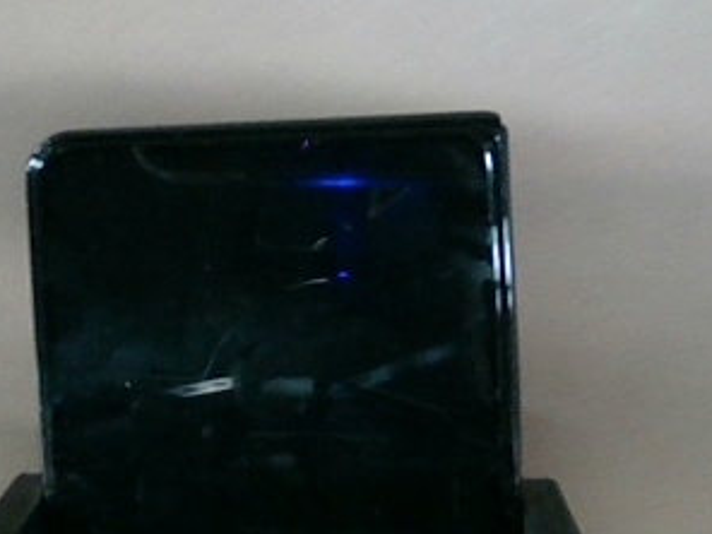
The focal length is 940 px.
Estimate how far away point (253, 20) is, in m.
0.189
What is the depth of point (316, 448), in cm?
14.0
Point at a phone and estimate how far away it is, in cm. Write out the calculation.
Position in the image: (280, 354)
Edges: (44, 438), (515, 417)
Apparent size = √((515 − 44)² + (438 − 417)²) = 471 px
Actual size ≈ 7.2 cm
Depth = focal length × actual size / apparent size = 940 × 7.2 / 471 = 14.4 cm
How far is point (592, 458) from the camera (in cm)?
20.0
